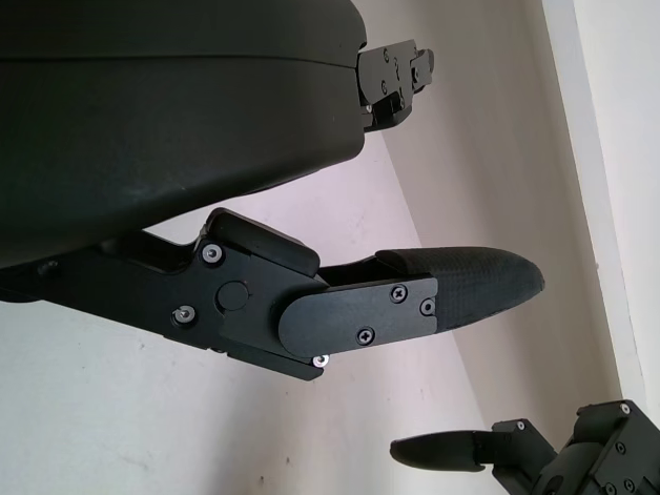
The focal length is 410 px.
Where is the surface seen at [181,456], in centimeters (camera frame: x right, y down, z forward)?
(-5.8, 8.2, 16.0)

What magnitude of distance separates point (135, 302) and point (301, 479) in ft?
0.602

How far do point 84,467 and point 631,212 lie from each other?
494 millimetres

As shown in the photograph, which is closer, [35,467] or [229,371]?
[35,467]

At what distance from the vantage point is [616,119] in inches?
15.08

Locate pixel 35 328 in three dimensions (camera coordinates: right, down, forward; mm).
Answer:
(-91, 25, 126)

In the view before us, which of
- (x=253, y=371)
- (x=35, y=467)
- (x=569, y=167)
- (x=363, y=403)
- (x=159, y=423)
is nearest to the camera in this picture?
(x=35, y=467)

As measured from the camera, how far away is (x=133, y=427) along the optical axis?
5.78 inches

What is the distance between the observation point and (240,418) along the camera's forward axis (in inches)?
7.53

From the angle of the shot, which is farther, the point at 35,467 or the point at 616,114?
the point at 616,114

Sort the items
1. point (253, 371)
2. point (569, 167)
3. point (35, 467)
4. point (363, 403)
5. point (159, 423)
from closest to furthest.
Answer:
point (35, 467), point (159, 423), point (253, 371), point (363, 403), point (569, 167)

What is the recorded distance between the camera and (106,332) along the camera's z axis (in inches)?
5.75

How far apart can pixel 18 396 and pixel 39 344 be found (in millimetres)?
16

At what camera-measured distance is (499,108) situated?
39.2 cm

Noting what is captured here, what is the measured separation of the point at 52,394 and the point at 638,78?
481 mm

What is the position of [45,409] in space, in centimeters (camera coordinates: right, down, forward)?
(-8.6, 4.9, 12.4)

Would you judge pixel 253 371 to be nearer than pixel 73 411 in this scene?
No

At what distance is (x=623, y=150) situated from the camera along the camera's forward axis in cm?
39.4

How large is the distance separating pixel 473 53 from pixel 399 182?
0.154 meters

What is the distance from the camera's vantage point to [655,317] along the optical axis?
475 mm

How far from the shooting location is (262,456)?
0.197 meters

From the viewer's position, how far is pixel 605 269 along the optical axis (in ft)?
1.276

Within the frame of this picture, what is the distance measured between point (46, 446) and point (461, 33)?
417mm
